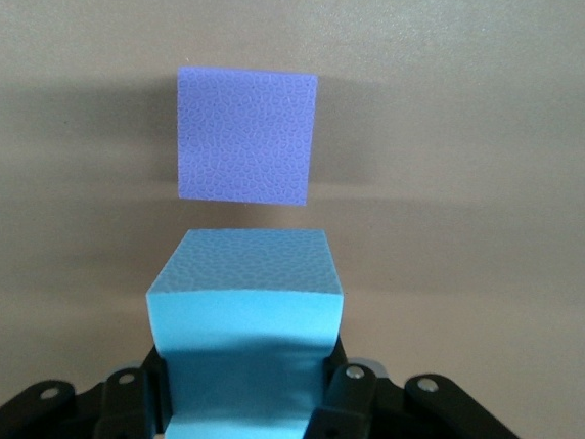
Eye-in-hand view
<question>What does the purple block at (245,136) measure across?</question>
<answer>around 5.9 cm</answer>
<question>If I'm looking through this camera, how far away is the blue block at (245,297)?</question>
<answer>around 11.9 cm</answer>
